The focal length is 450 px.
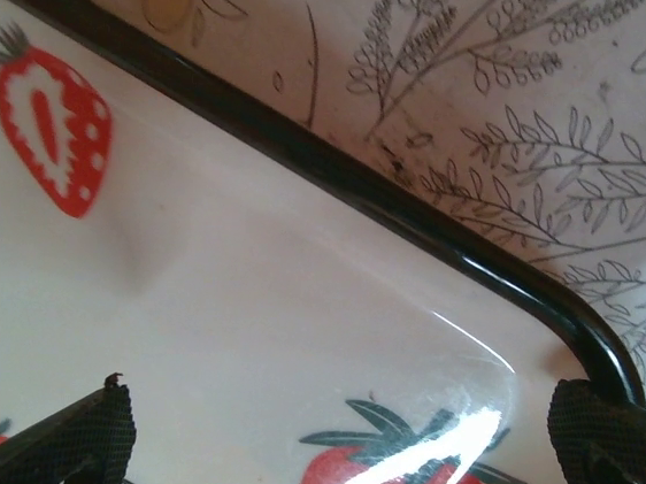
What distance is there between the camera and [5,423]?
5.59 inches

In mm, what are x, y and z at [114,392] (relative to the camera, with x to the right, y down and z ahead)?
(-42, 30, 90)

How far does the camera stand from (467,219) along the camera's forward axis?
0.334ft

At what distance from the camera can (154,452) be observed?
0.135 m

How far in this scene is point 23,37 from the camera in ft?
0.344

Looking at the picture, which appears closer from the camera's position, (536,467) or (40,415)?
(536,467)

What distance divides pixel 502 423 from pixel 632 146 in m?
0.073

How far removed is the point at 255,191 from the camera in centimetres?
10.6

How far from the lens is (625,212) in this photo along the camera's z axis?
0.095 metres

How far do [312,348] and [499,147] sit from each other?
6.5 centimetres

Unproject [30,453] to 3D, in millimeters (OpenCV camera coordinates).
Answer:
(-45, 32, 68)

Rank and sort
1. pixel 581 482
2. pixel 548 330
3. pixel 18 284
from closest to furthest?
pixel 581 482
pixel 548 330
pixel 18 284

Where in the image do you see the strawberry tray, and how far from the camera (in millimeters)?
(309, 150), 100 millimeters

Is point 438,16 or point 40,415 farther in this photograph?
point 40,415

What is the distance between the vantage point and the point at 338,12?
0.094 m

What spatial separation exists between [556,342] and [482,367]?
0.061 ft

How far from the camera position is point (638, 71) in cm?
8.8
